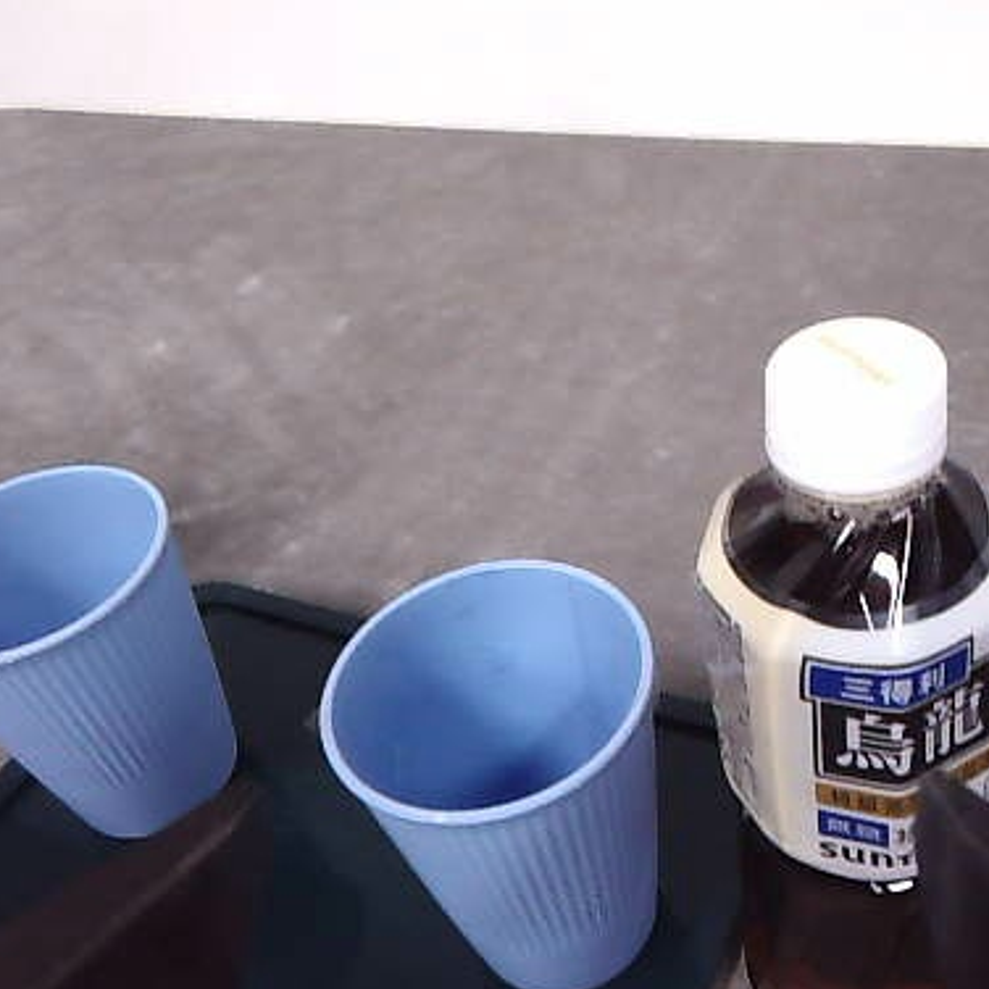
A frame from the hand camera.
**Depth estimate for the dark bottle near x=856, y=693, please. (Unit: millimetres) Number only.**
211

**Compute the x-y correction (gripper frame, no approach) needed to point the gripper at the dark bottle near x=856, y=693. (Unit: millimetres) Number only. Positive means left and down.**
[-47, 31]

